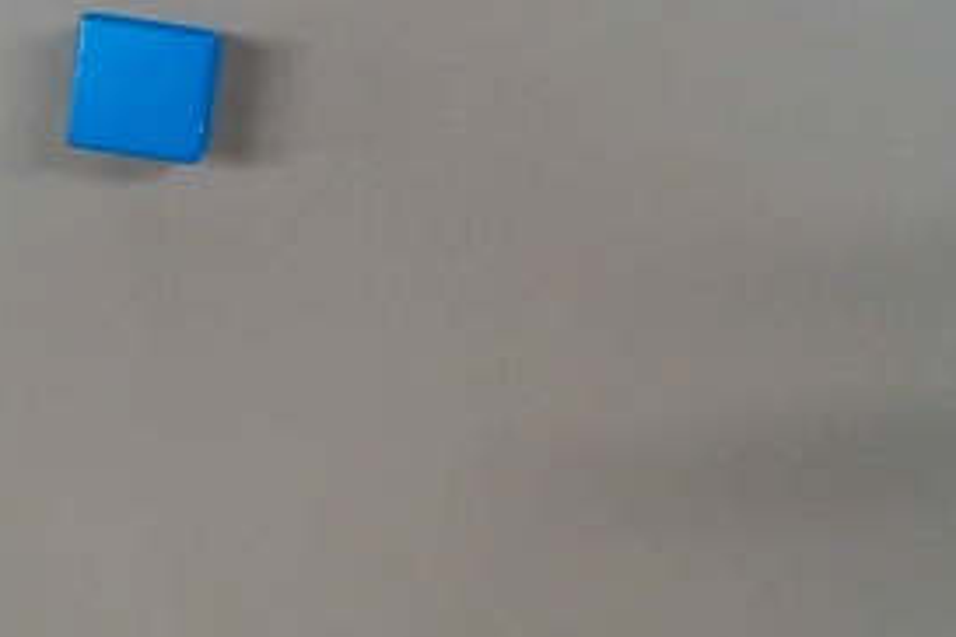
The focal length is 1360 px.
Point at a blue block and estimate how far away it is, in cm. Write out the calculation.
Location: (141, 89)
Endpoints: (74, 79), (213, 99)
Span in pixels = √((213 - 74)² + (99 - 79)²) = 140 px
Actual span ≈ 5.2 cm
Distance from the camera = focal length · actual span / span in pixels = 1360 · 5.2 / 140 = 50.5 cm
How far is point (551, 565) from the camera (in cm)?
58.5
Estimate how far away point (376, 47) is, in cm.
54.3
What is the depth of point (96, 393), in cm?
57.1
